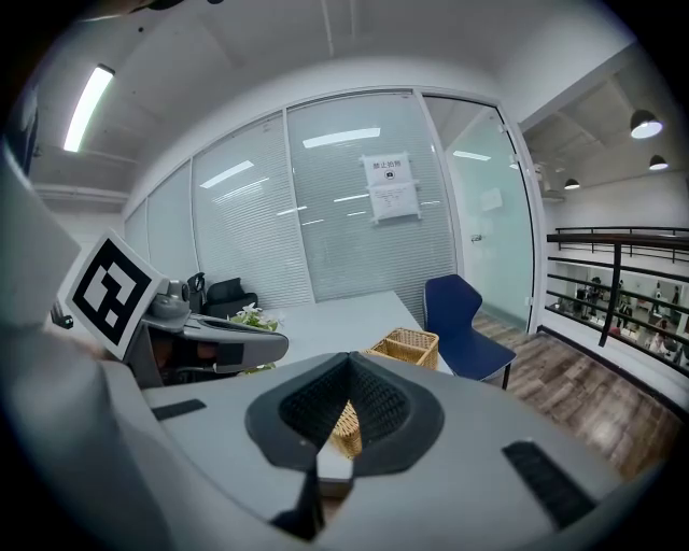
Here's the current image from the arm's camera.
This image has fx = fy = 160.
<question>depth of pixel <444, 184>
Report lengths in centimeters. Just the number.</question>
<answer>98.6</answer>
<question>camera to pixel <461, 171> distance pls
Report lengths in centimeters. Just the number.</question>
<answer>167.8</answer>
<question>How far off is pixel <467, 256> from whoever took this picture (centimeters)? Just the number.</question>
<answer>196.3</answer>
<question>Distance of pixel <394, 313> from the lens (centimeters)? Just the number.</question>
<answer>74.2</answer>
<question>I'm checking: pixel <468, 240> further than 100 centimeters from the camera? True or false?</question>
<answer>True.</answer>
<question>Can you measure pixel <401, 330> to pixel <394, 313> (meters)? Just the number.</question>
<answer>0.319</answer>
